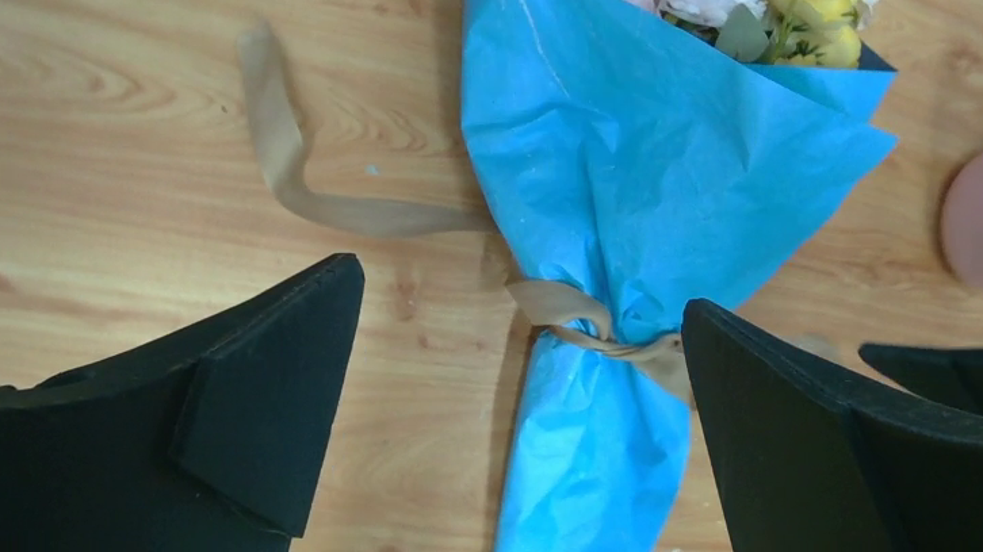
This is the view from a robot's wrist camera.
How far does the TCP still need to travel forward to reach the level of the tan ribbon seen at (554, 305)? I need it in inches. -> 3.8 inches.
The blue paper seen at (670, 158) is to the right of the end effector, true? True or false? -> True.
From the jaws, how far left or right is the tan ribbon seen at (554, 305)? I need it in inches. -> Right 0.8 inches.
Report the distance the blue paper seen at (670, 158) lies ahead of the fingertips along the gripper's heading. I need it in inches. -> 5.4 inches.
